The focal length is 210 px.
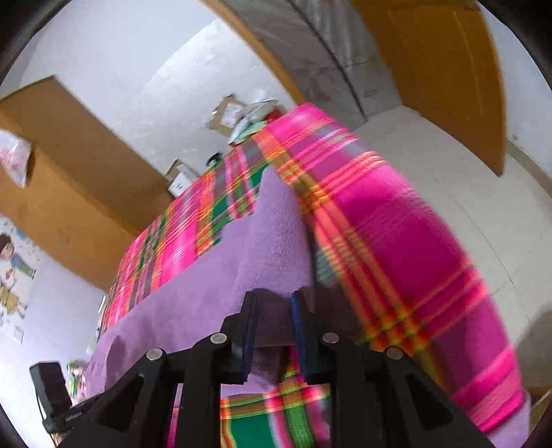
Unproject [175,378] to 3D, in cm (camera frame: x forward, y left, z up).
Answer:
(6.3, 3.9, -5.3)

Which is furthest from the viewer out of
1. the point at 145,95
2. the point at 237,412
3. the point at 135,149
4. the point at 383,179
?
the point at 135,149

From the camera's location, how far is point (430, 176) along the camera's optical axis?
0.84 meters

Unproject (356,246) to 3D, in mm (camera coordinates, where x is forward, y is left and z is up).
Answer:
(132, -54, -3)

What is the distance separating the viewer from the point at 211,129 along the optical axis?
1.04 m

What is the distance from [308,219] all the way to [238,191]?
14.5 centimetres

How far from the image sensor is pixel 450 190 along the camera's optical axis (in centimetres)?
73.3

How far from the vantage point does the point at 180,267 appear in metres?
0.27

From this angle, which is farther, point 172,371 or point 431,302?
point 431,302

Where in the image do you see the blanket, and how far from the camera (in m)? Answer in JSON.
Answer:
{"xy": [397, 241], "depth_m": 0.115}

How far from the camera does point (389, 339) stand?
0.09 meters

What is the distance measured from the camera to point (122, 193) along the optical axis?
0.89 meters

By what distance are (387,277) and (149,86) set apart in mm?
1390

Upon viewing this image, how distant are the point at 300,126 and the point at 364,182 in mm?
187

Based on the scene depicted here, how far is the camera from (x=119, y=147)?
954 mm

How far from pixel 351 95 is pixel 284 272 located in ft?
5.39

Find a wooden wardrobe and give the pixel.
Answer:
(69,165)

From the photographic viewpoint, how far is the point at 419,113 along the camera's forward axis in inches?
41.60
